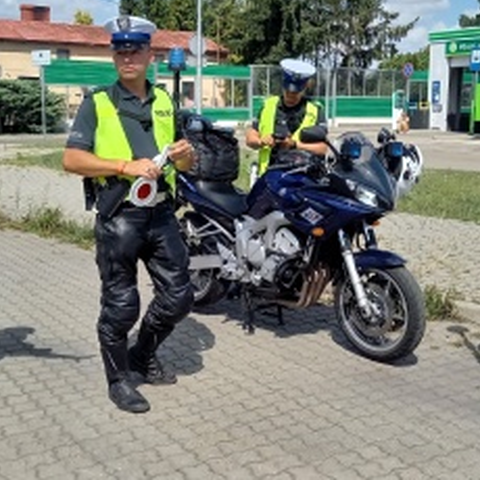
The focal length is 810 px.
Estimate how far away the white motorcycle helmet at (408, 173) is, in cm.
502.7
